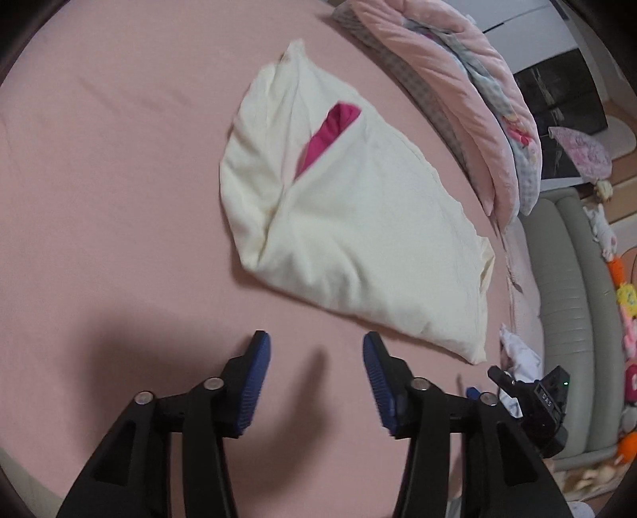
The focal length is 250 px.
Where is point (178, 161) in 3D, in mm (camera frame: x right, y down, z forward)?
(-89, -73, 131)

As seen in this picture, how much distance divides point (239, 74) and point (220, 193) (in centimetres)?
16.0

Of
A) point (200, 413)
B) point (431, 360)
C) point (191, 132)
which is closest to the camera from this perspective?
point (200, 413)

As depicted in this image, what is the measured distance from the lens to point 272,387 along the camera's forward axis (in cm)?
13.5

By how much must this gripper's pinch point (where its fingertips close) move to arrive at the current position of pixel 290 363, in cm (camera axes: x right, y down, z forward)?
(-1.5, 2.2, 1.6)

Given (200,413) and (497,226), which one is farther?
(497,226)

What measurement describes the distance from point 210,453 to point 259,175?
15.4 cm

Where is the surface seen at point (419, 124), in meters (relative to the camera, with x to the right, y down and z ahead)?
(0.260, -0.366, 0.484)

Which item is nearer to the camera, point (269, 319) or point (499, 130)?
point (269, 319)

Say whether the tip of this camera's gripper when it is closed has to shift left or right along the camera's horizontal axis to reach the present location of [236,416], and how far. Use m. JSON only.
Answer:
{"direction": "left", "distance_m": 0.025}

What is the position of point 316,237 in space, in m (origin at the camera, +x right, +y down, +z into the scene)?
(0.001, -0.023, 0.159)

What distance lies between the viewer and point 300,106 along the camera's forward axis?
205 millimetres

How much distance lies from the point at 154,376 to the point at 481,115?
798 millimetres

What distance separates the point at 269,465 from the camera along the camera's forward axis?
4.56 inches

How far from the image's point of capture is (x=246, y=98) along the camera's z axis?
16.5 cm

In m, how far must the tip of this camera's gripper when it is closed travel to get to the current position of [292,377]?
0.037

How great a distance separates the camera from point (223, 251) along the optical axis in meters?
0.138

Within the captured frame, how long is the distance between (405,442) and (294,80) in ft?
1.289

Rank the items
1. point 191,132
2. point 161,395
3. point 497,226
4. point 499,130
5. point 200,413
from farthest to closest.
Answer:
point 497,226
point 499,130
point 191,132
point 161,395
point 200,413

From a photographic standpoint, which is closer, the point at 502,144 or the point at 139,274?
the point at 139,274

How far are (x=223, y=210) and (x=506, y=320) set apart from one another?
2.475 ft

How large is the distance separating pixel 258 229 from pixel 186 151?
7.9cm

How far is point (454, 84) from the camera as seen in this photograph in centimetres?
41.9

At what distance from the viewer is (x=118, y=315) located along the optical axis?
0.095 meters

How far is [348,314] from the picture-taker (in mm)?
181

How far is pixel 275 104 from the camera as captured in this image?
0.608 feet

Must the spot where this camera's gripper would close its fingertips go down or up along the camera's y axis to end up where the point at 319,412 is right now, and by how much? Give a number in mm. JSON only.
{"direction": "down", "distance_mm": 60}
